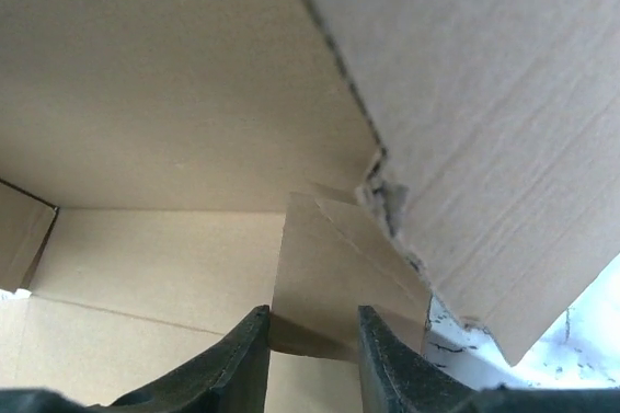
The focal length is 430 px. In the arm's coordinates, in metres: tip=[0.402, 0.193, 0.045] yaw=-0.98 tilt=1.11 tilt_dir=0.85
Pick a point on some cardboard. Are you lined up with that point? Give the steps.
Cardboard: pixel (15, 219)
Where the gripper would land, going straight down: (317, 316)
Offset right in the image ≈ -0.218 m
Offset up in the image ≈ 0.067 m
Image right, in the arm's axes = (cos(yaw), sin(yaw)) = (cos(-0.98), sin(-0.98)) = (0.557, -0.830)
Image up, in the arm's axes = (-sin(yaw), cos(yaw)) = (0.830, 0.557)
Move = offset right × image right + offset up × image up = -0.218 × (0.557, -0.830) + 0.067 × (0.830, 0.557) = (-0.066, 0.218) m
New position = tip + move = (0.402, 0.193) + (-0.066, 0.218) = (0.336, 0.411) m
Length of the move = √((-0.066)² + 0.218²) = 0.228 m
Lined up (within 0.02 m)? 0.228 ≥ 0.02, so no
